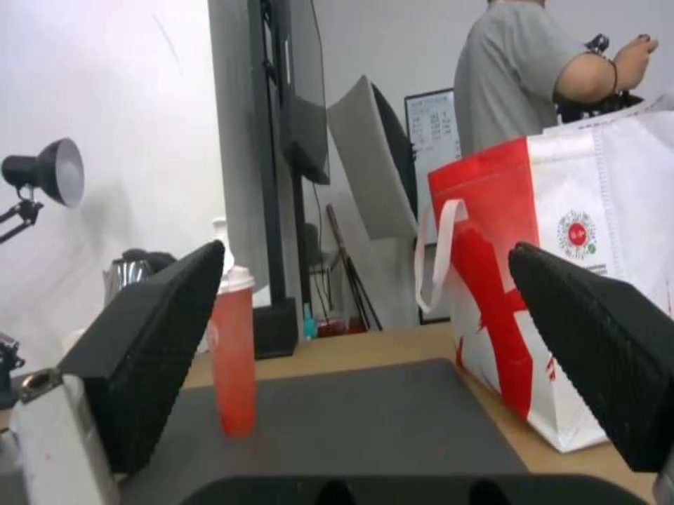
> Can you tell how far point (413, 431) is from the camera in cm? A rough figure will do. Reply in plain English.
In camera coordinates, point (413, 431) has a depth of 48 centimetres.
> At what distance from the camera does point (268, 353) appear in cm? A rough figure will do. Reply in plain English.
Point (268, 353) lies at roughly 84 centimetres from the camera.
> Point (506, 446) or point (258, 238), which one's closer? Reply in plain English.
Measured from the camera, the closer of point (258, 238) and point (506, 446) is point (506, 446).
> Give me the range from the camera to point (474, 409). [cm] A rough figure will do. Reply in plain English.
From the lens, point (474, 409) is about 51 centimetres away.
